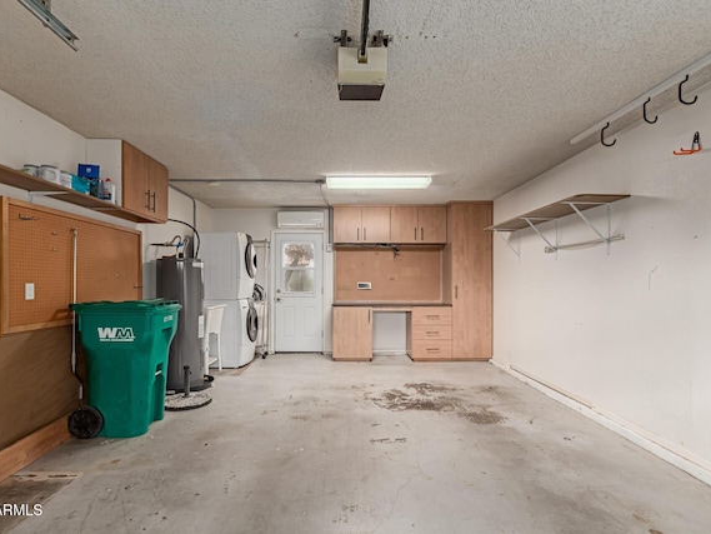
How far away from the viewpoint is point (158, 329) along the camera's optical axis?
3064mm

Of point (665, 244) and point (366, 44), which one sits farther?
point (665, 244)

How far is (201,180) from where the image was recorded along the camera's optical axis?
15.6 feet

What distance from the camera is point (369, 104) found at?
271 centimetres

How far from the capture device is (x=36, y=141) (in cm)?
283

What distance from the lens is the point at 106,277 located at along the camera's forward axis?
3554 mm

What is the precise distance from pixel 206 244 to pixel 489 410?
420 centimetres

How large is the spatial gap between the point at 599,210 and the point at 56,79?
4282mm

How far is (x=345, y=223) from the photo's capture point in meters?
6.33

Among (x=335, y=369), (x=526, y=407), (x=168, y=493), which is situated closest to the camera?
(x=168, y=493)

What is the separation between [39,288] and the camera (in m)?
2.76

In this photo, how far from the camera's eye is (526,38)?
6.53 feet

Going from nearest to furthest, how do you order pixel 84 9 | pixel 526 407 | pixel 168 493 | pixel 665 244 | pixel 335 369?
pixel 84 9 < pixel 168 493 < pixel 665 244 < pixel 526 407 < pixel 335 369

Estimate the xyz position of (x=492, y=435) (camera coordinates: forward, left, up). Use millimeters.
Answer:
(3077, -1107, -1360)

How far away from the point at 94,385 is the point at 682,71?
455cm

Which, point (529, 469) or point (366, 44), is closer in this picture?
point (366, 44)

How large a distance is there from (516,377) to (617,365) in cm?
188

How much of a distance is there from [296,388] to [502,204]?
390 cm

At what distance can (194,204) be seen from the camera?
575 cm

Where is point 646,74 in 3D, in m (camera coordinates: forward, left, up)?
(2.33, -1.78, 1.17)

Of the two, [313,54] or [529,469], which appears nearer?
[313,54]

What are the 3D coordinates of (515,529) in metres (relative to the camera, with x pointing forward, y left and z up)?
(1.92, -0.80, -1.32)

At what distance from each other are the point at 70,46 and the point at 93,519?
8.19ft
